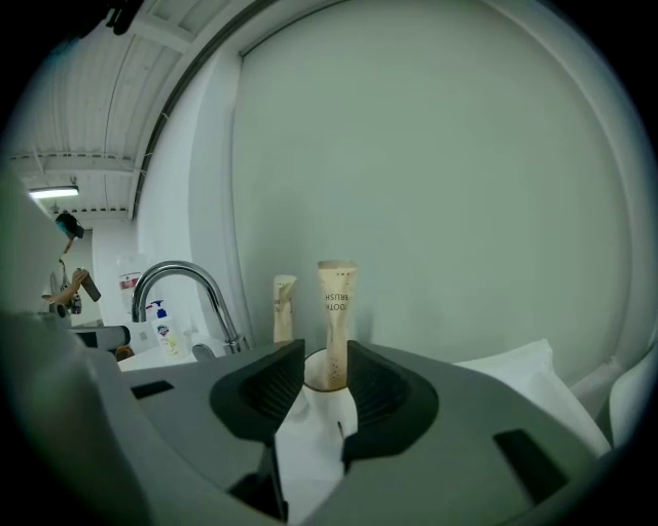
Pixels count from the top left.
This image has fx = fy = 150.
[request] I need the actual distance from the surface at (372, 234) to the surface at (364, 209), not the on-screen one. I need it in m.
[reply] 0.060 m
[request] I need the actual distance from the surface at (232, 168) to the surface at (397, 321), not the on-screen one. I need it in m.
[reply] 0.751 m
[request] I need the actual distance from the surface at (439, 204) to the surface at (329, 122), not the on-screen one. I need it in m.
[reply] 0.346 m
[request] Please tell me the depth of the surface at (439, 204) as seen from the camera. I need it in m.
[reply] 0.260 m
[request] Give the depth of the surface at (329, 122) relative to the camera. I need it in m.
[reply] 0.330 m
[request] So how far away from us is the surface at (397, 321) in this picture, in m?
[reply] 0.318 m
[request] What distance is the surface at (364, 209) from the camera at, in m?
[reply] 0.325 m
